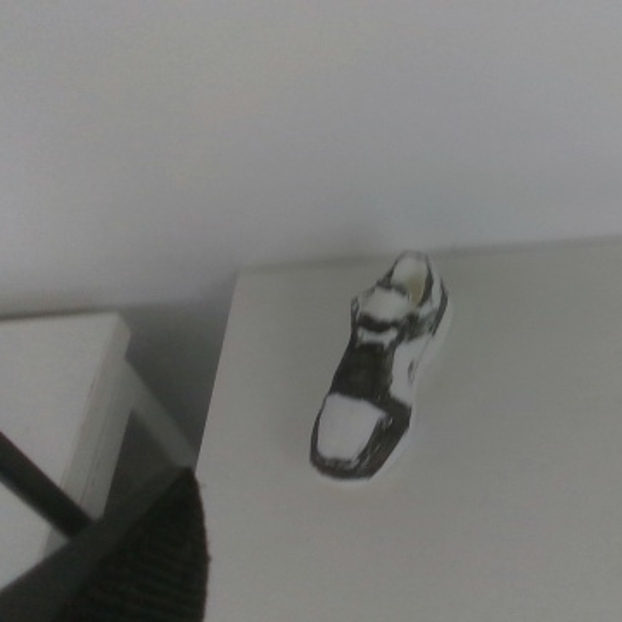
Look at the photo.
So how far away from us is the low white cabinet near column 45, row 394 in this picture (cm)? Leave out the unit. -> 58.3
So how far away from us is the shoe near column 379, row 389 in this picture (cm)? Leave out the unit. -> 47.9
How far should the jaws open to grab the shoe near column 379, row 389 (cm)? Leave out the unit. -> 4.8
